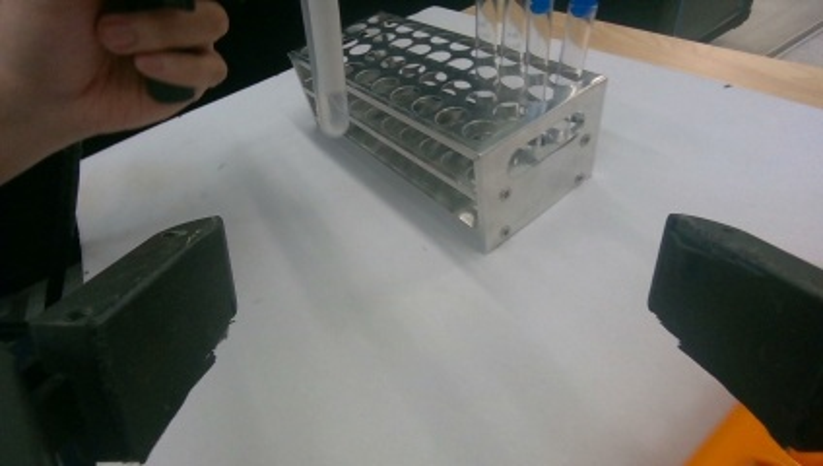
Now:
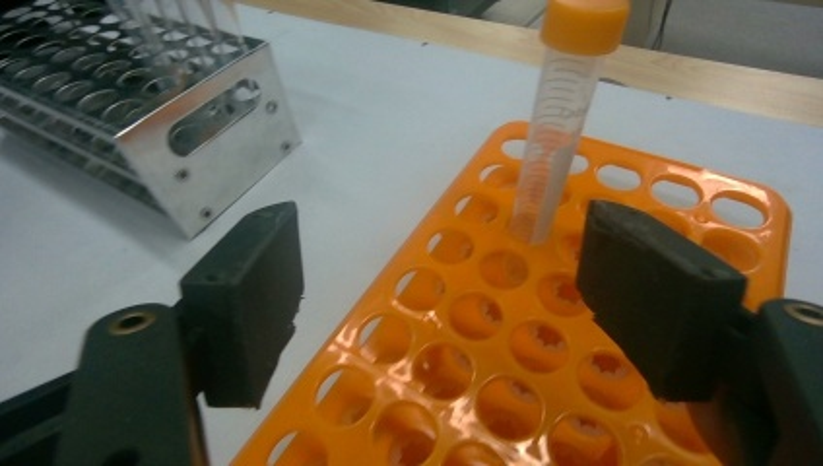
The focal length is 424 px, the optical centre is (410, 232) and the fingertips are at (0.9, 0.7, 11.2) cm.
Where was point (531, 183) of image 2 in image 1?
out of view
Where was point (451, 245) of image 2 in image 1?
out of view
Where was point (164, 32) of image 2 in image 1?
[493, 56]
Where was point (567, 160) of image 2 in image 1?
out of view
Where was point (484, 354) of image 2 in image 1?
out of view
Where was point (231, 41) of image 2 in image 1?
[571, 73]
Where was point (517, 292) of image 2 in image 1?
out of view
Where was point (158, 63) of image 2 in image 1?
[498, 87]
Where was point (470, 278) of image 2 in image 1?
out of view
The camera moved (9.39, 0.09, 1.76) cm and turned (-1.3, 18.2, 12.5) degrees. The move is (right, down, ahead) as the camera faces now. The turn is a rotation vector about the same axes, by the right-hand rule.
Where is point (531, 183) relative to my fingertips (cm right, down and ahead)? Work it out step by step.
Same point in image 1: out of view, so can't triangulate
Depth ≈ 14.7 cm
Right of the camera = (x − centre x) × depth / focal length = (531 − 410) × 14.7 / 424 = 4.2 cm
Down from the camera = (y − centre y) × depth / focal length = (183 − 232) × 14.7 / 424 = -1.7 cm
From the fingertips = (right, down, depth) − fingertips = (4.2, -1.7, 14.7) − (0.9, 0.7, 11.2) = (3.3, -2.4, 3.5) cm
Between the fingers? no
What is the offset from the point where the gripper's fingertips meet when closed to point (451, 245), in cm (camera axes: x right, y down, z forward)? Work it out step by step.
Same point in image 1: out of view, so can't triangulate
Depth ≈ 16.6 cm
Right of the camera = (x − centre x) × depth / focal length = (451 − 410) × 16.6 / 424 = 1.6 cm
Down from the camera = (y − centre y) × depth / focal length = (245 − 232) × 16.6 / 424 = 0.5 cm
From the fingertips = (right, down, depth) − fingertips = (1.6, 0.5, 16.6) − (0.9, 0.7, 11.2) = (0.7, -0.2, 5.4) cm
Between the fingers? no
